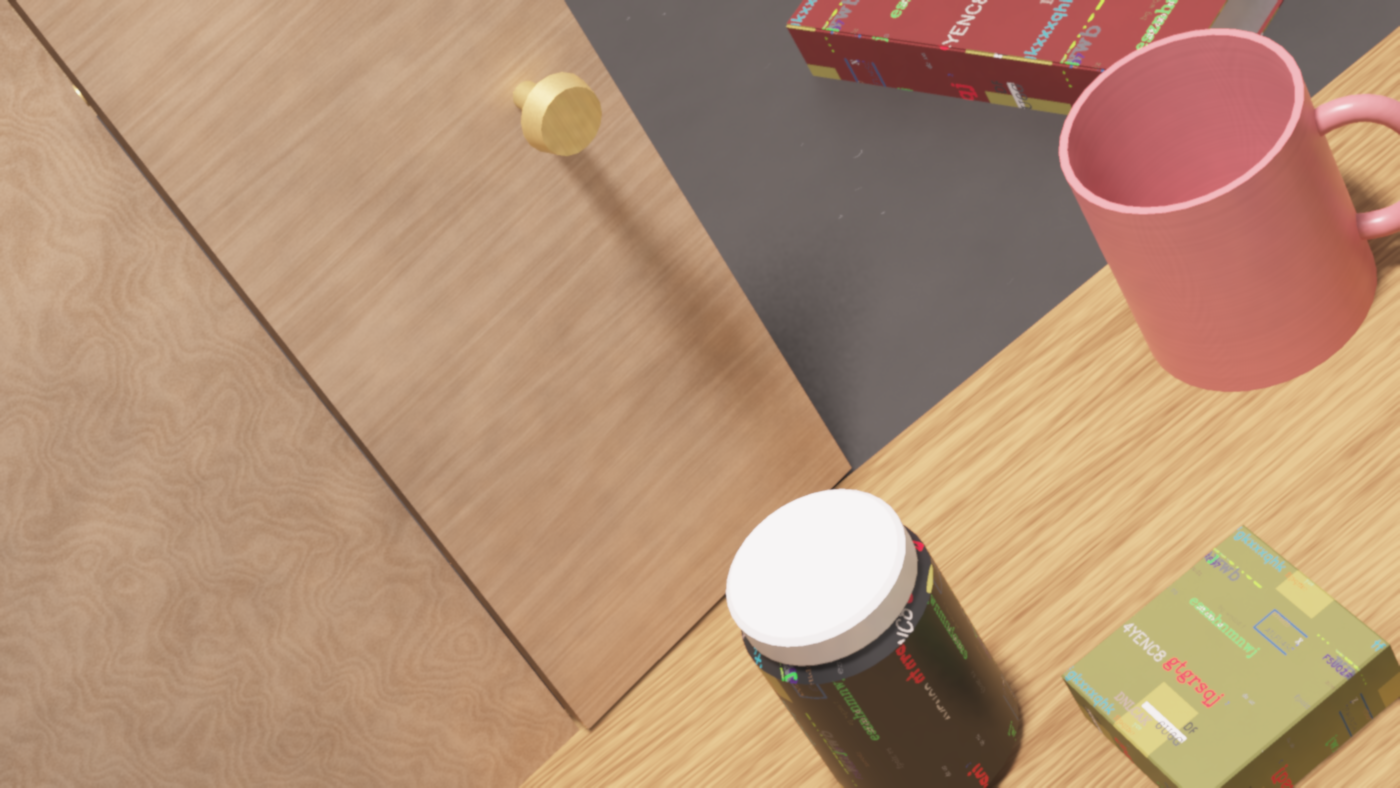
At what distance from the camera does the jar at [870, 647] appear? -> The jar at [870, 647] sits about 38.6 inches away.
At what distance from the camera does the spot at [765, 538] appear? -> The spot at [765, 538] sits about 39.7 inches away.
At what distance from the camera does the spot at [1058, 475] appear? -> The spot at [1058, 475] sits about 44.2 inches away.
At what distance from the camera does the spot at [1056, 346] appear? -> The spot at [1056, 346] sits about 45.9 inches away.
